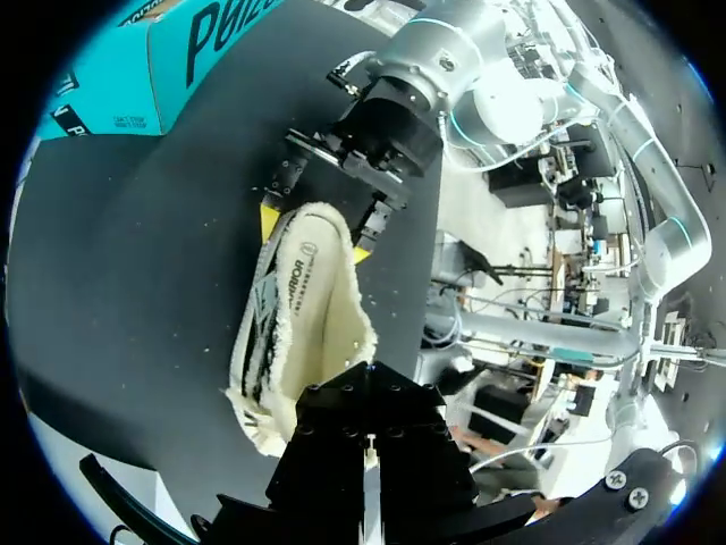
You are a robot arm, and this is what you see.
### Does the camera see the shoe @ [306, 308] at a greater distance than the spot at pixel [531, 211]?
Nope

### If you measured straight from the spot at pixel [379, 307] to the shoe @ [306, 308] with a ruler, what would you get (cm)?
11.9 centimetres

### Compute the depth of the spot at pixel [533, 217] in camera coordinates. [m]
2.712 metres

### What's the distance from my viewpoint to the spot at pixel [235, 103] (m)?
0.185 metres

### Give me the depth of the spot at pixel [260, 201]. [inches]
8.6 inches

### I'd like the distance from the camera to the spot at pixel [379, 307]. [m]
0.312 metres

